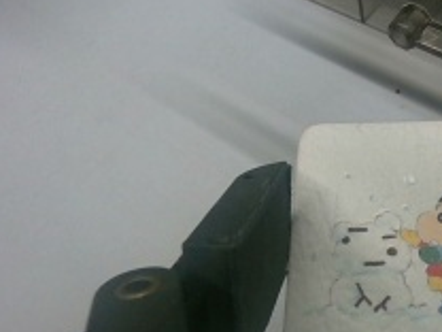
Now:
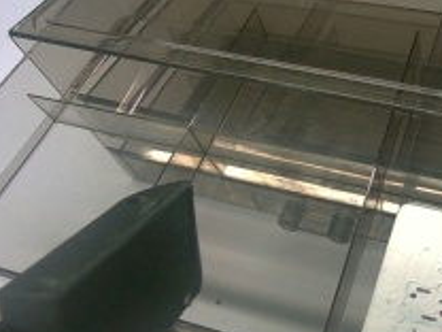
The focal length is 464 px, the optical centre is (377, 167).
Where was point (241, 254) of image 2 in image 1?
[423, 60]
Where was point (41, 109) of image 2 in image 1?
out of view
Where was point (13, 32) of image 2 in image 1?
out of view
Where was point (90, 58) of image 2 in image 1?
out of view
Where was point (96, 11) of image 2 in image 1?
out of view
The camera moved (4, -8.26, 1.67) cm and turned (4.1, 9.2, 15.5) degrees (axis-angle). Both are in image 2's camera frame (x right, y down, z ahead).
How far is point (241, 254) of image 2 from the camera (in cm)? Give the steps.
Match in image 1: (423, 60)
Lens distortion: small
With the camera's turn undone = (423, 60) rotated by (-4.1, -9.2, -15.5) degrees = (324, 96)
Parallax in y = 96 - 254 = -158 px
Pixels from centre = 96 - 167 = -71 px
Depth = (focal length * move down - pixels from centre * move ahead) / parallax = (464 * (-8.26) - (-71) * 1.67) / (-158) = (-3832.64 - (-118.57)) / (-158) = -3714.07 / (-158) = 23.5 cm
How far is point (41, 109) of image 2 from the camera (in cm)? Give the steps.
Match in image 1: out of view, so can't triangulate
Estimated depth ~ 18.9 cm
